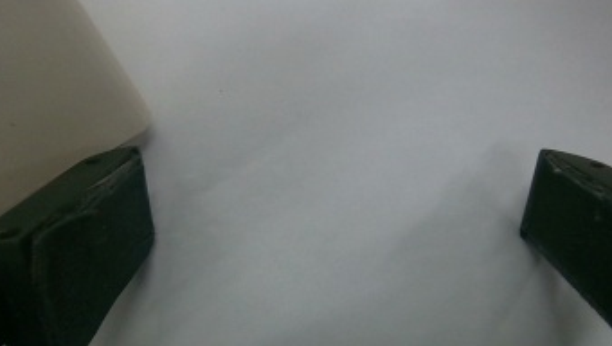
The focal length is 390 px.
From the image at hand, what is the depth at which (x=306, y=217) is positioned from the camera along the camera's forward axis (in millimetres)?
99

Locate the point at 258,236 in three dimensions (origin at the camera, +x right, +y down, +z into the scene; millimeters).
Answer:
(-12, 16, 97)

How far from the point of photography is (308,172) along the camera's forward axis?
0.10m

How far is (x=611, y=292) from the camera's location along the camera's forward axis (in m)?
0.06

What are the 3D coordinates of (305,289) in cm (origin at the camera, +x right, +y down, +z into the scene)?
(0.0, 2.7, 9.2)

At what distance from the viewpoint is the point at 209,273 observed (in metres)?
0.09

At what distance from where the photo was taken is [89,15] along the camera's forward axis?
123mm

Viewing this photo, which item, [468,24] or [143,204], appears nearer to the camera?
[143,204]

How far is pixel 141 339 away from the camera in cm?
8.5

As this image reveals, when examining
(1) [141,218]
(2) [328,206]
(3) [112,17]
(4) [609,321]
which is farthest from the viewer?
(3) [112,17]

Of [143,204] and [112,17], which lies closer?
[143,204]

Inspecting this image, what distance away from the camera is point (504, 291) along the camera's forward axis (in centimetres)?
9.4

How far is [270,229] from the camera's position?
0.10m

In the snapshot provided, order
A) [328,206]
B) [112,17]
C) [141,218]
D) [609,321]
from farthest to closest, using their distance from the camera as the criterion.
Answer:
[112,17]
[328,206]
[141,218]
[609,321]

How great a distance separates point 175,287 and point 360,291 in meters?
0.04

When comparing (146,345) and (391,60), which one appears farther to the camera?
(391,60)

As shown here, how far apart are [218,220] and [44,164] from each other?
0.04 metres

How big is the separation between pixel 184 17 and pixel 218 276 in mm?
82

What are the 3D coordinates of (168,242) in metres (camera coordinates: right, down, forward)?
(-0.028, 0.014, 0.080)

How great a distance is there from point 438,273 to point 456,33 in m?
0.08

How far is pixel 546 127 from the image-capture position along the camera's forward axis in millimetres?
113

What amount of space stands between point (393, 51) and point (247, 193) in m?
0.06

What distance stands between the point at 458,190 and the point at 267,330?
0.06 metres
